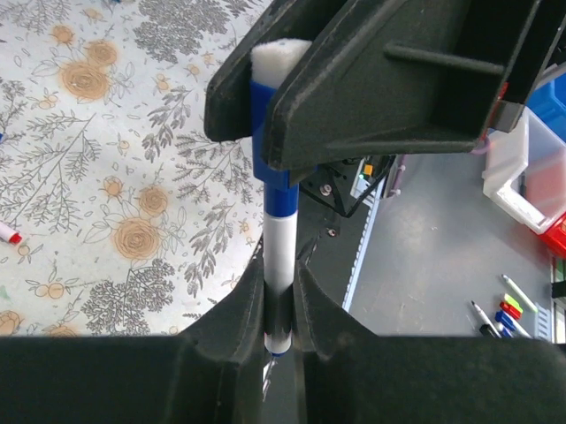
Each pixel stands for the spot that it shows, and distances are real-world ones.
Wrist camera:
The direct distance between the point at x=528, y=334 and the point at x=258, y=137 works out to 24 inches.
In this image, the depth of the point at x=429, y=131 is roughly 4 inches.
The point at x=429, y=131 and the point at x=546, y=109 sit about 27 inches from each other.
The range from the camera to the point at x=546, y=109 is 25 inches.
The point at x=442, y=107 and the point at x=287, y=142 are 3 inches apart.
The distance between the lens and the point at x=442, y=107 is 5 inches.
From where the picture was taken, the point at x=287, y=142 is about 3 inches away.
